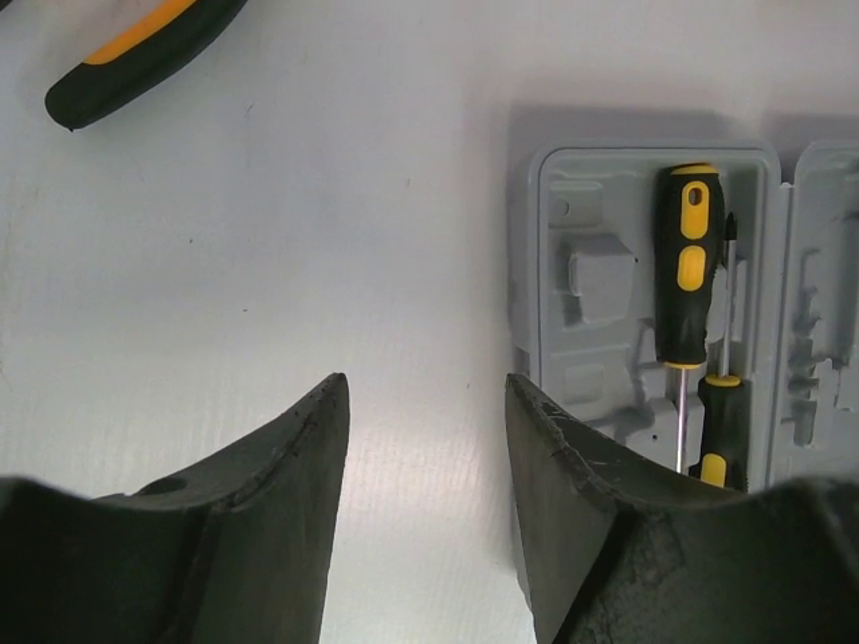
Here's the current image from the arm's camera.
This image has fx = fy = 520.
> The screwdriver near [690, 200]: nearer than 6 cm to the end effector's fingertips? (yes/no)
No
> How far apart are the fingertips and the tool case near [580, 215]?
About 10.4 cm
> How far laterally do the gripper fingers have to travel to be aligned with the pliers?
Left by 7.3 cm
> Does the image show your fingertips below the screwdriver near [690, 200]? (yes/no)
Yes
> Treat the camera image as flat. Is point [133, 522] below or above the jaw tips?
Below
